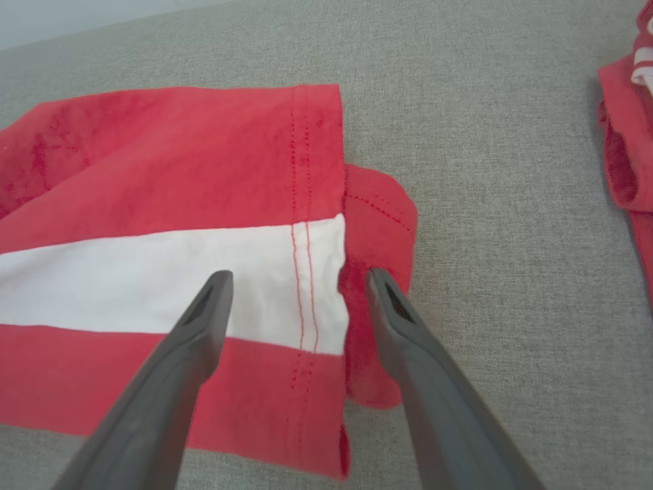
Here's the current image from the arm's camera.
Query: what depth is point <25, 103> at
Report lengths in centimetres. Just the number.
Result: 27
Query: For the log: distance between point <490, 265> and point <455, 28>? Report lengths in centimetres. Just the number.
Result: 17
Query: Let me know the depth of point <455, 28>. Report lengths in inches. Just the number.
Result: 9
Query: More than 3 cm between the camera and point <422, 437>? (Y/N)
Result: Y
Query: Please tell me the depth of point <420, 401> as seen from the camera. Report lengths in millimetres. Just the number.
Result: 69
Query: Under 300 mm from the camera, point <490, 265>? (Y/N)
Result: Y
